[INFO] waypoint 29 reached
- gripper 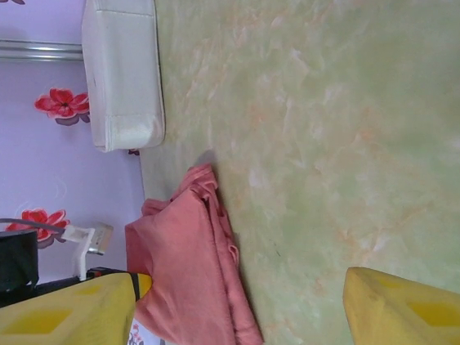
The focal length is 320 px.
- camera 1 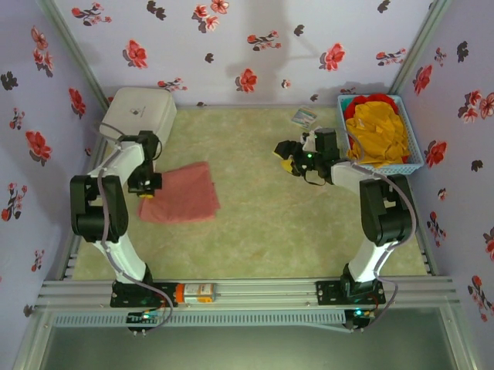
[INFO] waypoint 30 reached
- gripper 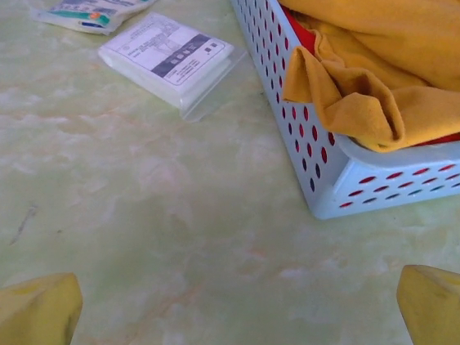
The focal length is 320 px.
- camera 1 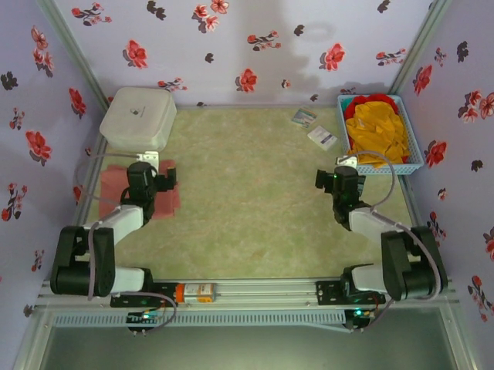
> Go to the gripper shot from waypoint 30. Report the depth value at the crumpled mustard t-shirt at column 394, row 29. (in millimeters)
174 mm.
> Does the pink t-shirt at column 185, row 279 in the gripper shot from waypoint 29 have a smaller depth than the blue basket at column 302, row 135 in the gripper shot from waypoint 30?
No.
